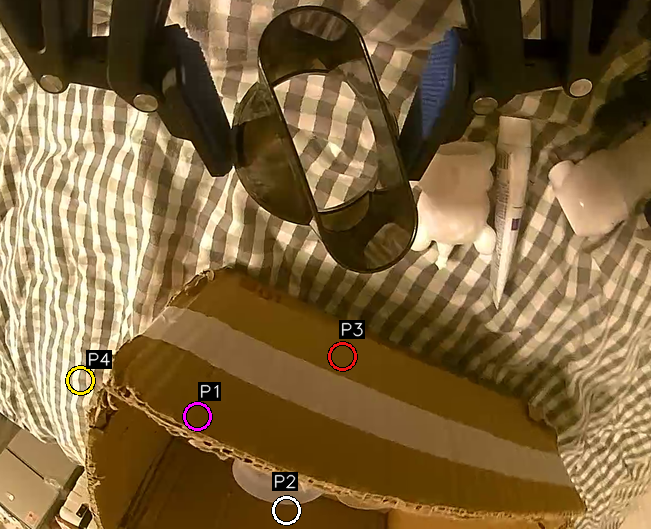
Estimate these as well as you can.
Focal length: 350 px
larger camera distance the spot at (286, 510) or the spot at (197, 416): The spot at (286, 510).
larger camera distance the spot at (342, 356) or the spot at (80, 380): The spot at (80, 380).
